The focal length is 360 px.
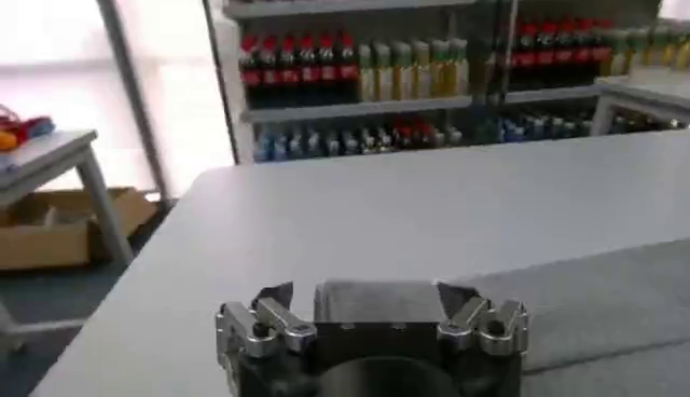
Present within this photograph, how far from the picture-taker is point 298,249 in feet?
1.317

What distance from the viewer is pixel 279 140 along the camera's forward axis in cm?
151.2

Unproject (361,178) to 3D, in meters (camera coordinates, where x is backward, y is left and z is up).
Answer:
(-0.567, -0.025, 0.039)

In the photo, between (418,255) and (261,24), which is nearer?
(418,255)

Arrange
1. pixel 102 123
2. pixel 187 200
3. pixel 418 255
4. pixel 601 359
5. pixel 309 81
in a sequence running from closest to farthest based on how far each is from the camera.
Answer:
pixel 601 359
pixel 418 255
pixel 187 200
pixel 309 81
pixel 102 123

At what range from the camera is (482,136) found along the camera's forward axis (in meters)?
1.372

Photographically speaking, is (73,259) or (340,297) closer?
(340,297)

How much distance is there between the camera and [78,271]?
5.512 ft

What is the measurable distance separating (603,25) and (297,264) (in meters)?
1.617

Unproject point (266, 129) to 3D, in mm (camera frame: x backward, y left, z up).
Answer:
(-1594, 355, 327)

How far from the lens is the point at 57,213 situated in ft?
6.329

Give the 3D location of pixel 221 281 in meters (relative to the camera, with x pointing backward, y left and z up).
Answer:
(-0.359, 0.126, -0.079)

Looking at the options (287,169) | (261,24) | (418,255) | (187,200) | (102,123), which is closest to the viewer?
(418,255)

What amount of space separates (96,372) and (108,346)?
0.98 inches

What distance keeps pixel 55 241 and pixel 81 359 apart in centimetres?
176.7

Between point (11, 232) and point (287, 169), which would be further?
point (11, 232)

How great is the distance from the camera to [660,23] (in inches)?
58.40

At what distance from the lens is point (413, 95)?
4.476 ft

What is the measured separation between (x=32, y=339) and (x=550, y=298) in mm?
1673

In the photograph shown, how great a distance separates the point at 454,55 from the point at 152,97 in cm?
152.6

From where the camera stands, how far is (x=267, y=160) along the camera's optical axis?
4.691ft

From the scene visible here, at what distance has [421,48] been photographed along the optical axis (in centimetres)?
131.6

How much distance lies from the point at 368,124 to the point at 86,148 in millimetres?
1034
